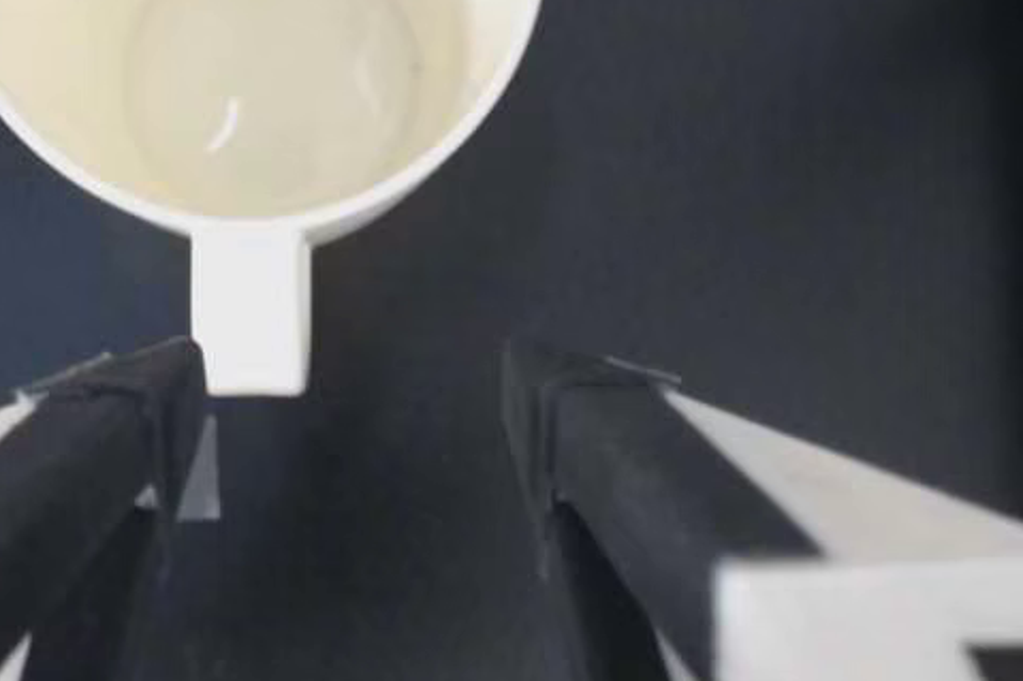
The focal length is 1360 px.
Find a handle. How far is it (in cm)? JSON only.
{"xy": [250, 267], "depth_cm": 18.9}
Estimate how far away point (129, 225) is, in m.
0.259
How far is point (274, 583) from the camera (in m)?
0.256
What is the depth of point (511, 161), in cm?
26.0
